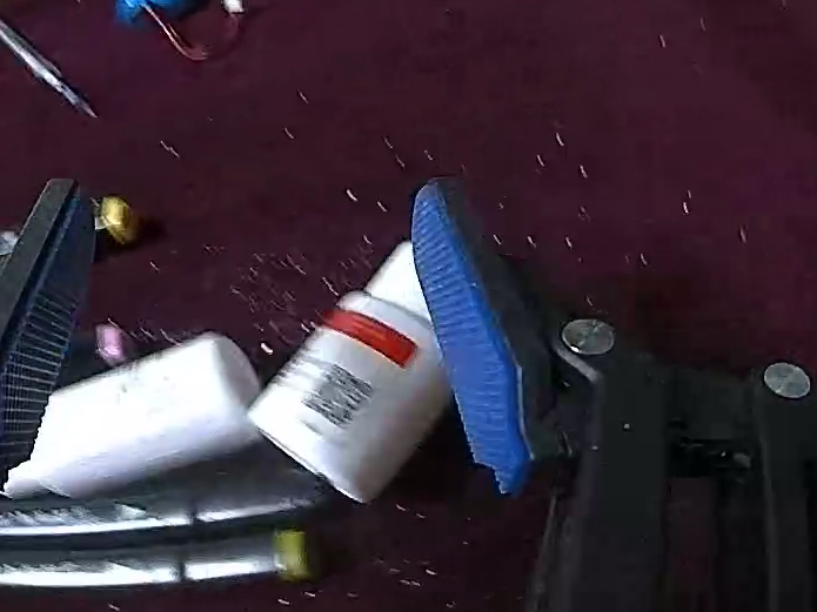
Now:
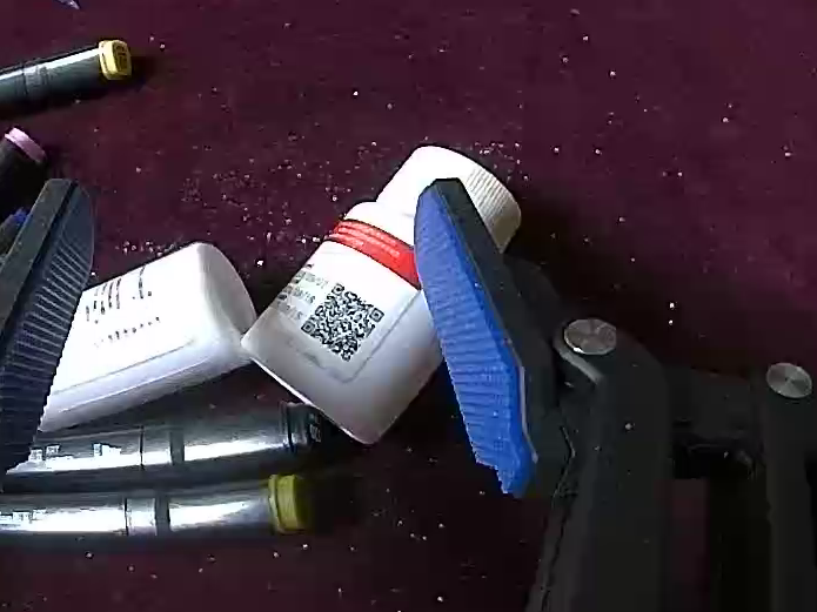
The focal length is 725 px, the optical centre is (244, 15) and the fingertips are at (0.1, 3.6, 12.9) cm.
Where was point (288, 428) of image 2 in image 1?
[292, 492]
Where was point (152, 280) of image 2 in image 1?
[168, 366]
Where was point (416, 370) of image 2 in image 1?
[411, 430]
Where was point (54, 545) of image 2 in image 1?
[79, 597]
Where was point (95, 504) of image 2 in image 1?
[117, 559]
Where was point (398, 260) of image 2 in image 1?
[386, 344]
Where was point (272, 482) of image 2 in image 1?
[278, 536]
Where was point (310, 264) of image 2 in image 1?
[310, 348]
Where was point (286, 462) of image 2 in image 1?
[290, 520]
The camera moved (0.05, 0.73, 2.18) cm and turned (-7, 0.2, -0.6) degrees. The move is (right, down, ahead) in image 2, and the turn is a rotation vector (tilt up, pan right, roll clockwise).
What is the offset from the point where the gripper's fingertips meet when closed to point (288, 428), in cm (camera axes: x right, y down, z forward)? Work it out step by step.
In image 1: (292, 492)
Lens distortion: too large to triangulate
Depth by eye ≈ 12.6 cm
Right of the camera ≈ 0.9 cm
Down from the camera ≈ 8.1 cm
From the fingertips = (right, down, depth) − fingertips = (0.9, 8.1, 12.6) − (0.1, 3.6, 12.9) = (0.8, 4.5, -0.3) cm
Between the fingers? no
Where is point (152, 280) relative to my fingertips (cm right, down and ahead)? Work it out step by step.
In image 1: (168, 366)
Lens distortion: too large to triangulate
Depth by eye ≈ 14.7 cm
Right of the camera ≈ -2.0 cm
Down from the camera ≈ 5.7 cm
From the fingertips = (right, down, depth) − fingertips = (-2.0, 5.7, 14.7) − (0.1, 3.6, 12.9) = (-2.1, 2.1, 1.8) cm
Between the fingers? no
